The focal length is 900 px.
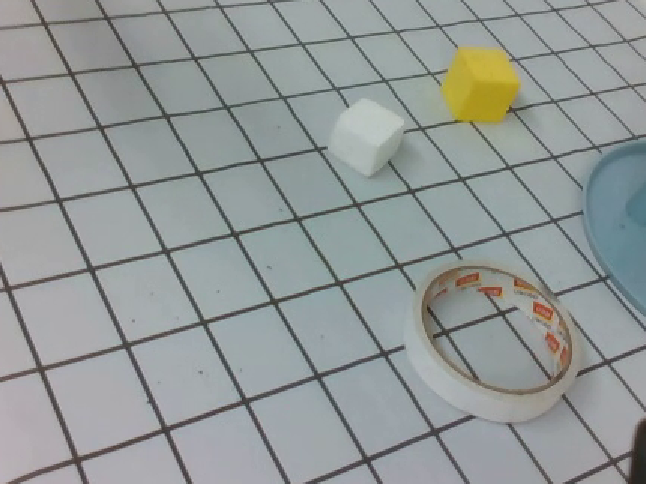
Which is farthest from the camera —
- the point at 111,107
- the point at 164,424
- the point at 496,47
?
the point at 496,47

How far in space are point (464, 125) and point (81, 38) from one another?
24.7 cm

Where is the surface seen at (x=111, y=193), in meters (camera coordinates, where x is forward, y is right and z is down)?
(0.480, -0.111, -0.026)

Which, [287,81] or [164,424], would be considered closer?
[164,424]

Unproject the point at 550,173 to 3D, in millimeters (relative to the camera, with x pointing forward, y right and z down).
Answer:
(580, 145, -44)

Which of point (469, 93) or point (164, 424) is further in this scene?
point (469, 93)

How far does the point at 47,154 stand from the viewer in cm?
48.6

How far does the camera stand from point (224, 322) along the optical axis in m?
0.44

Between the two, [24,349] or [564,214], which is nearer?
[24,349]

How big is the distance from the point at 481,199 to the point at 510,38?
18.2 centimetres

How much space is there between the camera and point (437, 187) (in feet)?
1.79

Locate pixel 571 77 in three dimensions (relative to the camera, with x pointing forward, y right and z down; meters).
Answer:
(0.659, 0.180, -0.120)

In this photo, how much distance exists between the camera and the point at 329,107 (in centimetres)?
56.9

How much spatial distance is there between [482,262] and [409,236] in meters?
0.05

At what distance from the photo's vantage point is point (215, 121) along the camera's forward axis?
1.755ft

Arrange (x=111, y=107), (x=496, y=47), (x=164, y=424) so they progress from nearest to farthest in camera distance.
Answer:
(x=164, y=424), (x=111, y=107), (x=496, y=47)

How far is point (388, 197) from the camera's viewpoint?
52.9 cm

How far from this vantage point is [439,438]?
431 millimetres

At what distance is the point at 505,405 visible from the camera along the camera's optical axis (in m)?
0.43

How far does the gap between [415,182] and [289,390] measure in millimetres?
172

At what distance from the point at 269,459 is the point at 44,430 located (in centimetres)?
9.6

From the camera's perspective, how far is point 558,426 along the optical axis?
0.45 meters

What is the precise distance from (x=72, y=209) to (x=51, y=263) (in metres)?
0.04
